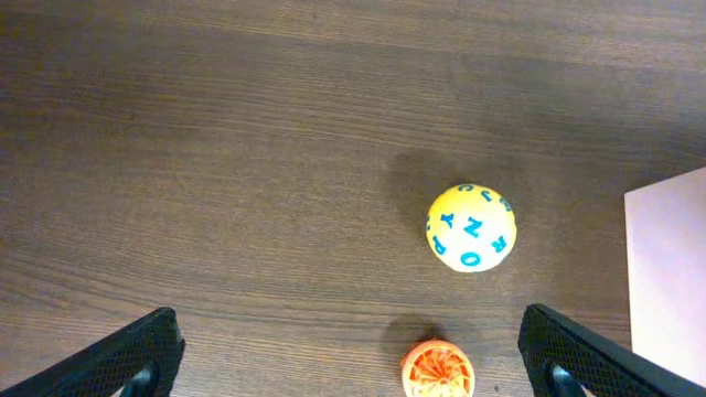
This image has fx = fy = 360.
**Question:** What is the lateral distance, with direction, from the gripper tips to the small orange toy (centimeters)?
**Answer:** right by 6.1

**Question:** tool tip to the yellow ball, distance please
Answer in centimeters. Digits only.
**Answer:** 17.0

**Question:** Let me know the depth of the small orange toy. Answer in centimeters. Digits only.
**Answer:** 25.8

